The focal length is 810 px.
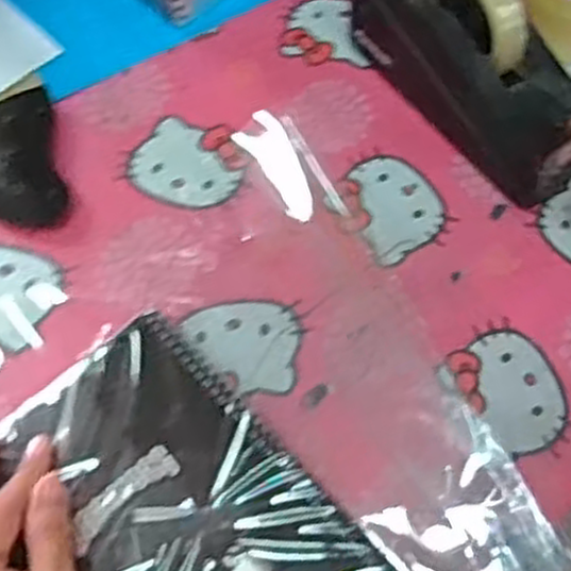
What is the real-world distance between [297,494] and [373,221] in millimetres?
201

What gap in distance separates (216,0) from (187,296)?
25.9 cm

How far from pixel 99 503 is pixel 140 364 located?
0.074m

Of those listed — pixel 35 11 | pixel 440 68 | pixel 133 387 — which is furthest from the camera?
pixel 35 11

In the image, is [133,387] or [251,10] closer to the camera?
[133,387]

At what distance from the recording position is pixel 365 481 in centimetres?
50.1

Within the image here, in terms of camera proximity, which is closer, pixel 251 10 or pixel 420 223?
pixel 420 223

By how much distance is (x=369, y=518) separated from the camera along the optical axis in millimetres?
491

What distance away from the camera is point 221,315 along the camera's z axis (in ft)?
1.779

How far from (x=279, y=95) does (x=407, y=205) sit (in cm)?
13.5

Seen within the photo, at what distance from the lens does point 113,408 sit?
46.2 centimetres

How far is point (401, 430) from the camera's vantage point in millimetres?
508

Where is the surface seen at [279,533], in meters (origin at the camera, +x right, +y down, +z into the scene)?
(-0.001, 0.125, 0.435)

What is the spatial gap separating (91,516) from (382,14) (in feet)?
1.203

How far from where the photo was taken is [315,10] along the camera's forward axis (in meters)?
0.651

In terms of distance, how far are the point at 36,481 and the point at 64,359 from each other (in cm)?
12.4

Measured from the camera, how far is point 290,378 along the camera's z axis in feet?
1.716

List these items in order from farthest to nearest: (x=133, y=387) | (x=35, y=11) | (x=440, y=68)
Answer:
(x=35, y=11) → (x=440, y=68) → (x=133, y=387)

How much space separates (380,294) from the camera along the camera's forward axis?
1.761 ft

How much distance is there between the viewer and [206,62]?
0.634 metres

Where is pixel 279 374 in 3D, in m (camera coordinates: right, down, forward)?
(-0.002, 0.055, 0.524)

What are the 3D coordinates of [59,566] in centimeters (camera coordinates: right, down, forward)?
(-10.1, 12.7, 41.1)
